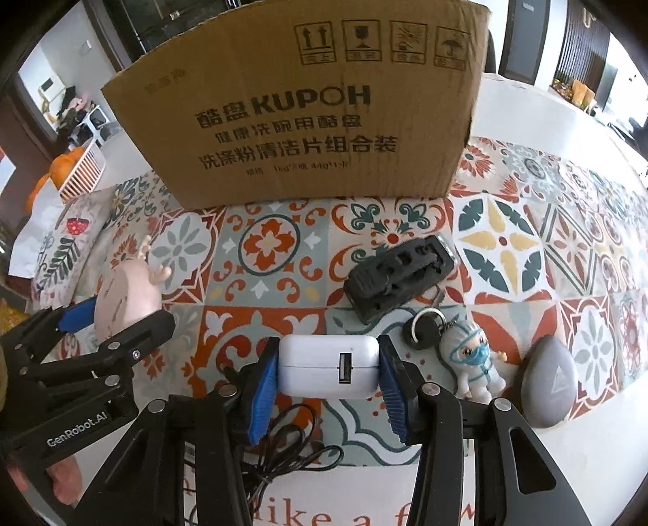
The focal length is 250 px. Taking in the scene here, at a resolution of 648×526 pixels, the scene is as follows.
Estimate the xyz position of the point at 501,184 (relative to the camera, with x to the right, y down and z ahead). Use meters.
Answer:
(0.163, -0.089, 0.181)

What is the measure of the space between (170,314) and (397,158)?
6.69 inches

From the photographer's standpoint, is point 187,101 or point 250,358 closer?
point 187,101

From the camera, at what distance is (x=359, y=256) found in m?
0.169

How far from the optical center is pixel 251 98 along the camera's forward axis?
10.4 centimetres

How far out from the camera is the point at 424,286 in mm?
132

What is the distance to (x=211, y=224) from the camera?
7.94 inches

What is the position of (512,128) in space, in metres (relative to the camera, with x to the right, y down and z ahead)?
(0.244, -0.198, 0.216)

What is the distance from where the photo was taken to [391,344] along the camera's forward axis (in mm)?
106

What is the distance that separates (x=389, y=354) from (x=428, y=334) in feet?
0.161

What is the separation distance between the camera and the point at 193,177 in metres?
0.163

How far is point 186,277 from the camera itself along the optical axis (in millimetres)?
183

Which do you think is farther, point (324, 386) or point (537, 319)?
point (537, 319)

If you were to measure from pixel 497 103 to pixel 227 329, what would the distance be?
46.0 cm

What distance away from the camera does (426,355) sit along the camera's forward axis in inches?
5.41

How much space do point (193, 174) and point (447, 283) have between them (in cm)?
20.0
